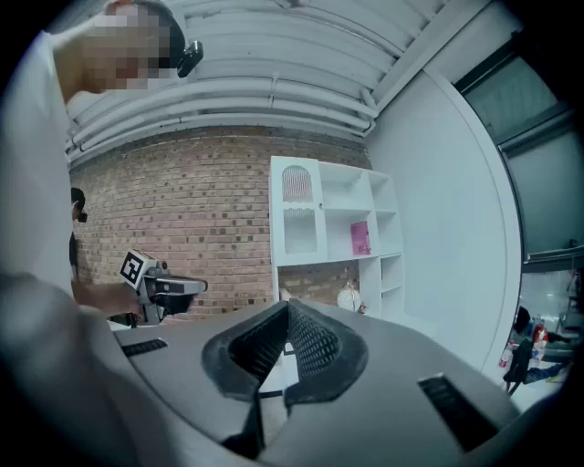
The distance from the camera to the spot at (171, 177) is 906 mm.
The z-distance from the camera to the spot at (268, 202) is 1064 mm.
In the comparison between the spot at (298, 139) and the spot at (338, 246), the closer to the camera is the spot at (338, 246).
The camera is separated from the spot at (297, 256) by 718 mm.
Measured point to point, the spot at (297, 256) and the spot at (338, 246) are 476 mm apart.
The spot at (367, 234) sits 910 mm from the camera.
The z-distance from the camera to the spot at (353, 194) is 1060 mm.
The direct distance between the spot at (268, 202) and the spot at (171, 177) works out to 885 mm.
